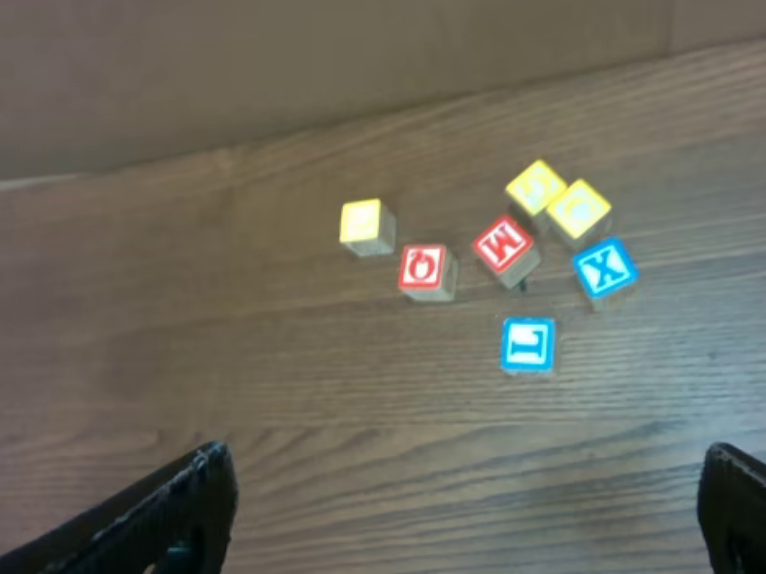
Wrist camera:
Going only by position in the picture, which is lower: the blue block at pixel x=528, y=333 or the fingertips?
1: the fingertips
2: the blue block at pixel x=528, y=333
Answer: 1
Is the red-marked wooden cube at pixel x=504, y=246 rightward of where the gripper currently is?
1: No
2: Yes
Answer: 2
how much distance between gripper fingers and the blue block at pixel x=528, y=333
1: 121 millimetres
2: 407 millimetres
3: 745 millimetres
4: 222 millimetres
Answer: 4
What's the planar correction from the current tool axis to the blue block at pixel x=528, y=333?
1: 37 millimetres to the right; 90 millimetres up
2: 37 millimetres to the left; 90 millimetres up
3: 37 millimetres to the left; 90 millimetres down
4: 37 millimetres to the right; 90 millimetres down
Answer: 4
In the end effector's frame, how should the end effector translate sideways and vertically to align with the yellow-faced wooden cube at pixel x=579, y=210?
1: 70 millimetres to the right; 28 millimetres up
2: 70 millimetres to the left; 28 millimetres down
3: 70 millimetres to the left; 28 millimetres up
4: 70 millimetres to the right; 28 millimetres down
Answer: 4
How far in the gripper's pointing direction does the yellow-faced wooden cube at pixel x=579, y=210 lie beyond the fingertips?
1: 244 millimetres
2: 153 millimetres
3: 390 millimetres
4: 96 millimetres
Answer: 1
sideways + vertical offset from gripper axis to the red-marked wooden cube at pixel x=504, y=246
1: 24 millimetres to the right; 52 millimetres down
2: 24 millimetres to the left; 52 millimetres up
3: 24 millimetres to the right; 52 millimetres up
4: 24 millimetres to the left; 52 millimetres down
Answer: 1
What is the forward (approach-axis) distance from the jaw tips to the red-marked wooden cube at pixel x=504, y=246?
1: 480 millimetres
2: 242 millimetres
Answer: 2
